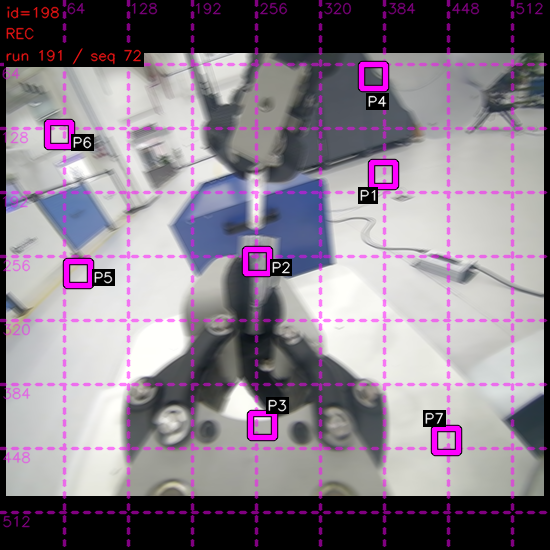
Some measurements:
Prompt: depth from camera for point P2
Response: 0.11 m

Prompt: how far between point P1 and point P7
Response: 3.44 m

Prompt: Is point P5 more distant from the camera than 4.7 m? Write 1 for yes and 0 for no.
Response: 0

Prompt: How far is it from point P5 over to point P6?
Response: 3.98 m

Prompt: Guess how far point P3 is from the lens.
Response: 0.06 m

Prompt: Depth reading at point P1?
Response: 3.06 m

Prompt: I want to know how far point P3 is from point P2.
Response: 0.07 m

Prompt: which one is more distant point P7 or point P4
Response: point P4

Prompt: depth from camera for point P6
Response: 4.24 m

